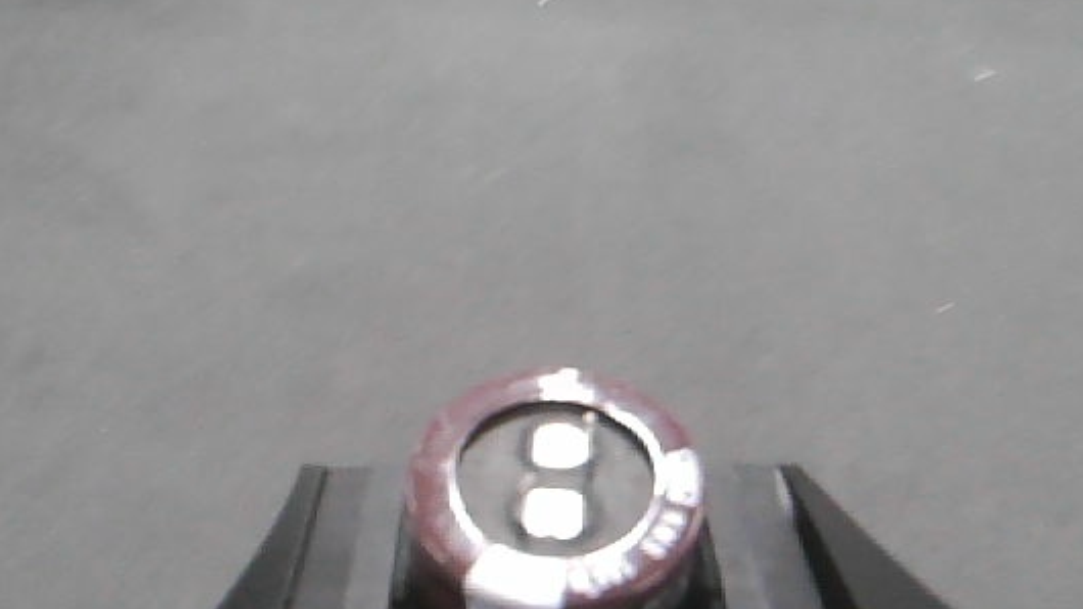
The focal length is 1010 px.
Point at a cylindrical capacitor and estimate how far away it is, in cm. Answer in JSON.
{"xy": [556, 487], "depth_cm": 10.2}
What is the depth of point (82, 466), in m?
0.427
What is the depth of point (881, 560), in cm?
9.5
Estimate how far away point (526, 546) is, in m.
0.096
